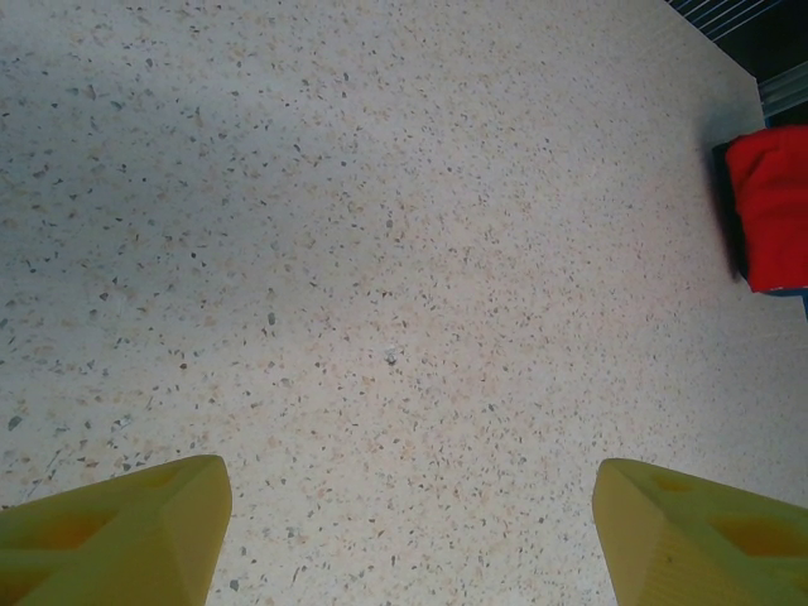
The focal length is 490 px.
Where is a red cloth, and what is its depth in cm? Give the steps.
Position in the image: (766, 160)
Edges: (766, 130), (766, 291)
Apparent span = 291 − 130 = 161 px
Actual span ≈ 15.8 cm
Distance from the camera = focal length × actual span / apparent span = 490 × 15.8 / 161 = 48.1 cm
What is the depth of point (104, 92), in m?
0.193
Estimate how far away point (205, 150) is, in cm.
21.2
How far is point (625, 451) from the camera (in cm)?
34.4
